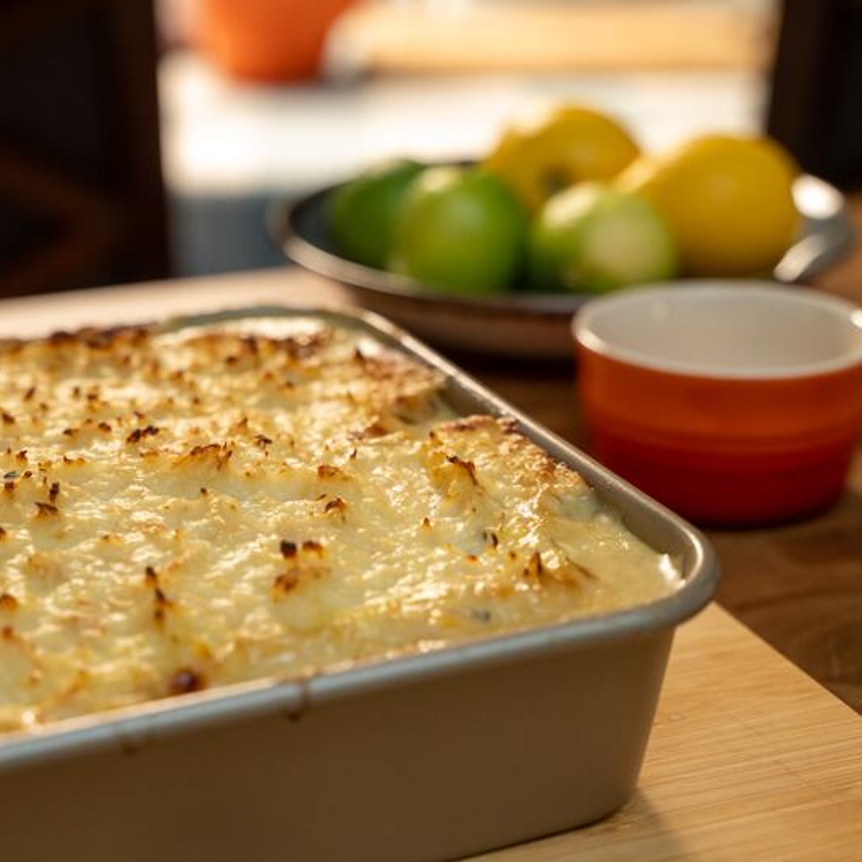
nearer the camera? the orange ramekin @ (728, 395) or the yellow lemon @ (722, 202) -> orange ramekin
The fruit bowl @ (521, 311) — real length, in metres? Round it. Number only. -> 0.22
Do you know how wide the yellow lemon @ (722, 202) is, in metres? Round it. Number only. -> 0.07
